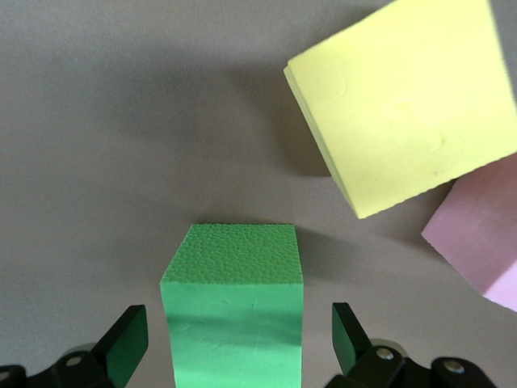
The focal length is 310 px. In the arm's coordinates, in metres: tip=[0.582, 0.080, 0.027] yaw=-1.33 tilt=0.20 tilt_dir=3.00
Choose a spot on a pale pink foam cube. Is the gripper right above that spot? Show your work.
Pale pink foam cube: at (485, 238)
Going straight down, the gripper lands at: (239, 309)
Gap right in the image ≈ 0.108 m
Gap up in the image ≈ 0.048 m
Image right, in the arm's axes = (cos(yaw), sin(yaw)) = (cos(-1.33), sin(-1.33)) = (0.238, -0.971)
Image up, in the arm's axes = (-sin(yaw), cos(yaw)) = (0.971, 0.238)
Move = gap right · image right + gap up · image up = 0.108 · (0.238, -0.971) + 0.048 · (0.971, 0.238) = (0.072, -0.093) m
Goal = tip + move = (0.582, 0.080) + (0.072, -0.093) = (0.654, -0.013) m
Distance to move = √(0.072² + (-0.093)²) = 0.118 m
Lined up (within 0.02 m)? 0.118 ≥ 0.02, so no
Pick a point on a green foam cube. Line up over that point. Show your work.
Green foam cube: at (233, 303)
Going straight down, the gripper lands at: (239, 309)
Gap right in the image ≈ 0.001 m
Gap up in the image ≈ 0.024 m
Image right, in the arm's axes = (cos(yaw), sin(yaw)) = (cos(-1.33), sin(-1.33)) = (0.238, -0.971)
Image up, in the arm's axes = (-sin(yaw), cos(yaw)) = (0.971, 0.238)
Move = gap right · image right + gap up · image up = 0.001 · (0.238, -0.971) + 0.024 · (0.971, 0.238) = (0.024, 0.005) m
Goal = tip + move = (0.582, 0.080) + (0.024, 0.005) = (0.606, 0.085) m
Distance to move = √(0.024² + 0.005²) = 0.025 m
Already lined up (within 0.02 m)? 0.025 ≥ 0.02, so no
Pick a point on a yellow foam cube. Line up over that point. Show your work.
Yellow foam cube: at (404, 106)
Going straight down, the gripper lands at: (239, 309)
Gap right in the image ≈ 0.060 m
Gap up in the image ≈ 0.103 m
Image right, in the arm's axes = (cos(yaw), sin(yaw)) = (cos(-1.33), sin(-1.33)) = (0.238, -0.971)
Image up, in the arm's axes = (-sin(yaw), cos(yaw)) = (0.971, 0.238)
Move = gap right · image right + gap up · image up = 0.060 · (0.238, -0.971) + 0.103 · (0.971, 0.238) = (0.114, -0.034) m
Goal = tip + move = (0.582, 0.080) + (0.114, -0.034) = (0.696, 0.046) m
Distance to move = √(0.114² + (-0.034)²) = 0.119 m
Already lined up (within 0.02 m)? 0.119 ≥ 0.02, so no
